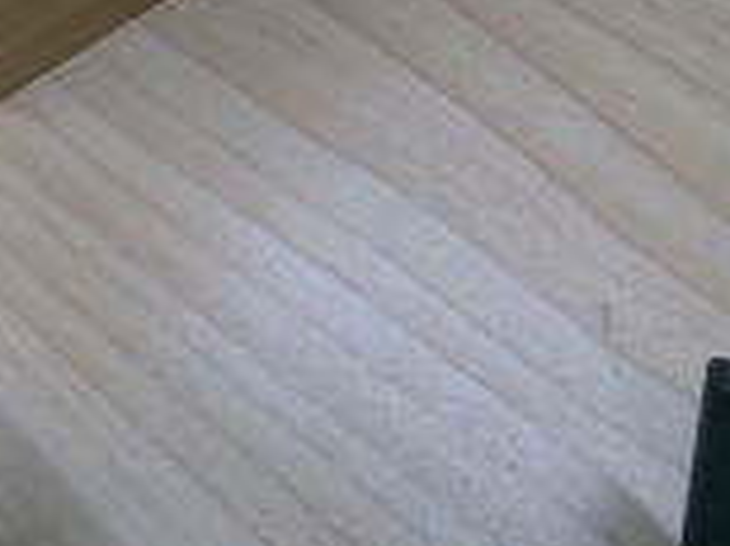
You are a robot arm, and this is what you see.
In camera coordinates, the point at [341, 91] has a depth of 0.14m.
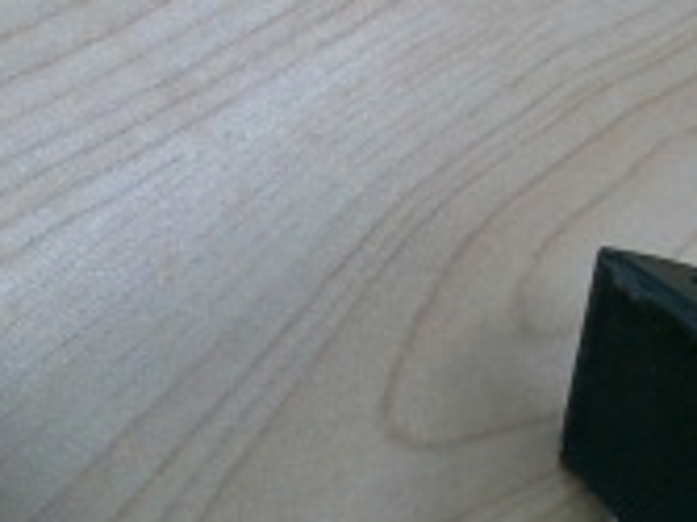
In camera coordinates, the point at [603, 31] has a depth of 0.14m.
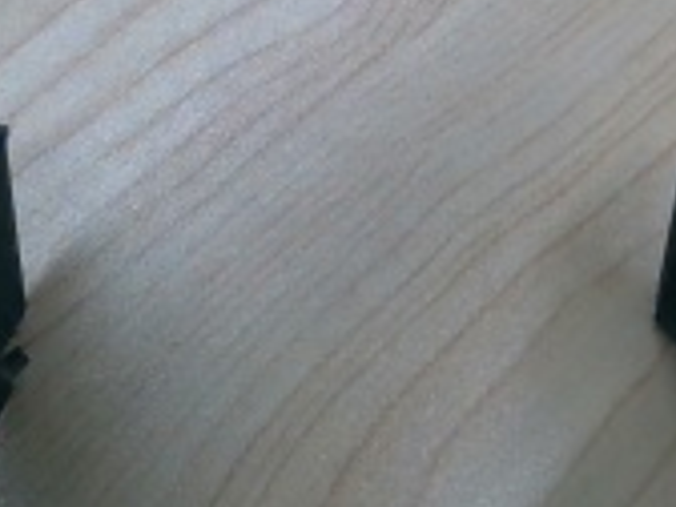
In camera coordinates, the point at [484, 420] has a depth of 0.10m.
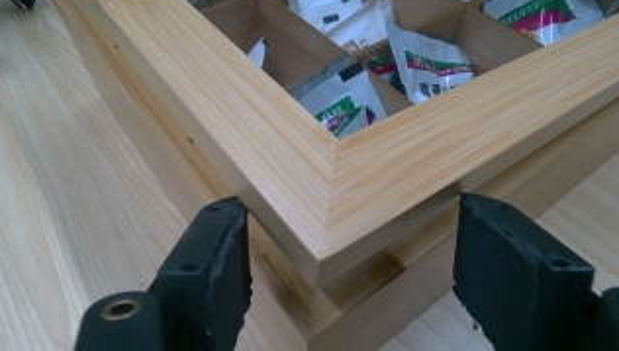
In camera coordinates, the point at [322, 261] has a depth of 0.08m.
